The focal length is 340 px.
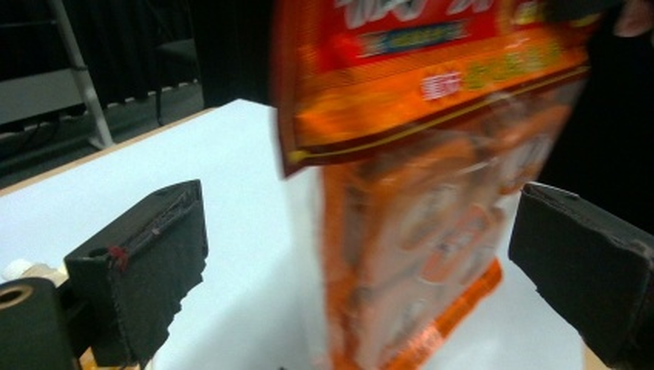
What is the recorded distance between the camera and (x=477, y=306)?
0.250 meters

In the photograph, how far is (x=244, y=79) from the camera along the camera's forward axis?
1.382m

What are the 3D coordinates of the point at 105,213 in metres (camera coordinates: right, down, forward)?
(-0.211, 0.026, 0.317)

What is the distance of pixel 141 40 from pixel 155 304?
2.391m

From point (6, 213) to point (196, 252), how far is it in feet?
1.139

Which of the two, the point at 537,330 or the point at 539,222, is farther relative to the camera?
the point at 537,330

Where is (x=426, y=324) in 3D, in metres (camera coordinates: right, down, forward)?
(0.065, 0.091, 0.218)

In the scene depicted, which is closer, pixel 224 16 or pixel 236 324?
pixel 236 324

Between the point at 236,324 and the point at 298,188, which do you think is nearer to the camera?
the point at 236,324

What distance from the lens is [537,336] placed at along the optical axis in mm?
232

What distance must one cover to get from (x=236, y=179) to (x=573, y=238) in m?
0.339

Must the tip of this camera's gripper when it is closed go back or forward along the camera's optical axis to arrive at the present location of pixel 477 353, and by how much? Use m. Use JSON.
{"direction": "forward", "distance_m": 0.106}

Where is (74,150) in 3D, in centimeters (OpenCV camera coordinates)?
(-121.9, -17.1, 160.5)

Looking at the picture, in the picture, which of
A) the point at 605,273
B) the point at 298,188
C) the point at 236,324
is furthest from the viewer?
the point at 298,188

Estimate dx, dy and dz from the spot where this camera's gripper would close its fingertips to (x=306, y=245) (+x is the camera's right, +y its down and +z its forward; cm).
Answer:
(-2.8, 4.5, 18.0)

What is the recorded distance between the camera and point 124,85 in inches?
79.18

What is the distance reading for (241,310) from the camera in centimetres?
23.8

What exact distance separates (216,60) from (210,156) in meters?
1.079

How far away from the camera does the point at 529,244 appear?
0.085 meters

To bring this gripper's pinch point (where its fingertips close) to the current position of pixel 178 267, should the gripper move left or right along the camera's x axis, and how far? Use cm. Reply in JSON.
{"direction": "left", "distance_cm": 4.4}

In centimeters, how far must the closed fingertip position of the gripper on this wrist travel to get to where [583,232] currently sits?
6.2

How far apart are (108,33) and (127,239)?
2.304 m

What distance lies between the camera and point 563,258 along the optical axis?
0.245 ft

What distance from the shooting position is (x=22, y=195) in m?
0.334

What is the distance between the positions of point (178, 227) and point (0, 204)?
0.372m

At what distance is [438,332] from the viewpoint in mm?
226

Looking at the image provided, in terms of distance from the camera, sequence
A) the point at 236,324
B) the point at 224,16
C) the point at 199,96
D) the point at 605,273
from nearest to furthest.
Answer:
1. the point at 605,273
2. the point at 236,324
3. the point at 224,16
4. the point at 199,96
